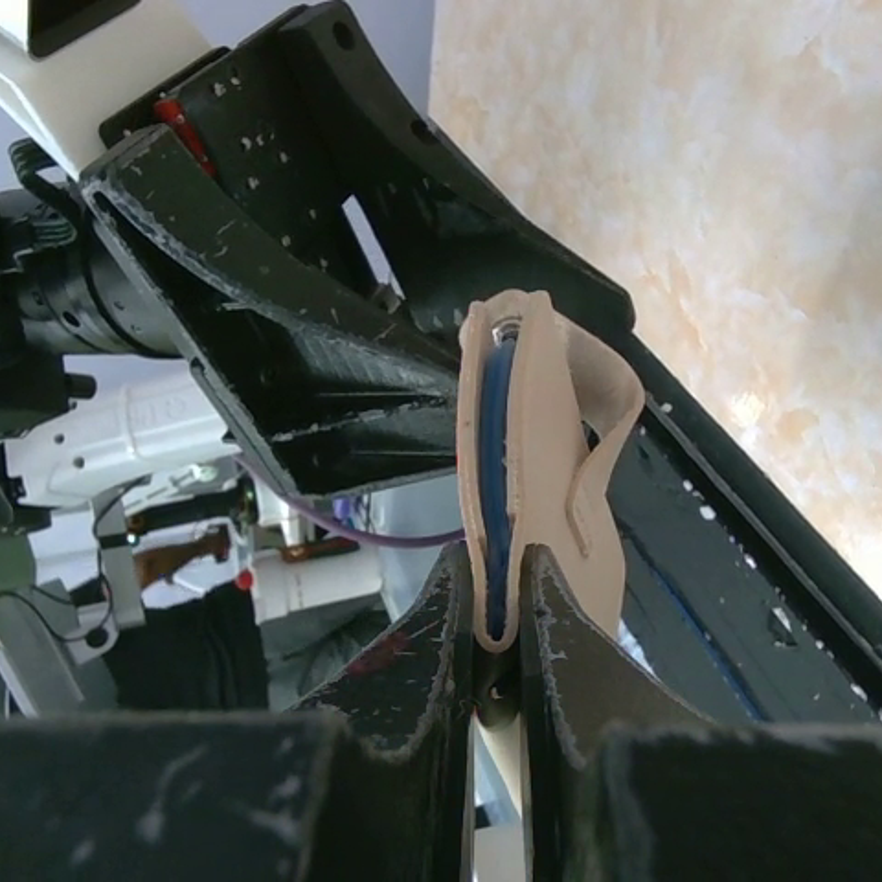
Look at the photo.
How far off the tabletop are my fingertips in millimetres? The tips are 179 millimeters up.
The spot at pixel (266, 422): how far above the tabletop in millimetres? It's 210 millimeters up.
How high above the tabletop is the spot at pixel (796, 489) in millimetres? It's 0 millimeters up.
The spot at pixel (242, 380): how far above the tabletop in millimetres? It's 214 millimeters up.
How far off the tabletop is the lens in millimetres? It's 232 millimeters up.
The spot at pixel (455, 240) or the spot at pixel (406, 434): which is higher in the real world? It's the spot at pixel (406, 434).
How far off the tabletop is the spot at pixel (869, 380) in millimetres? Its height is 0 millimeters.
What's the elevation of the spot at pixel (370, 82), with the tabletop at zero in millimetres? Its height is 170 millimeters.
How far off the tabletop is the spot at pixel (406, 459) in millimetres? It's 175 millimeters up.
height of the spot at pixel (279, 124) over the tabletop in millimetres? It's 195 millimeters up.
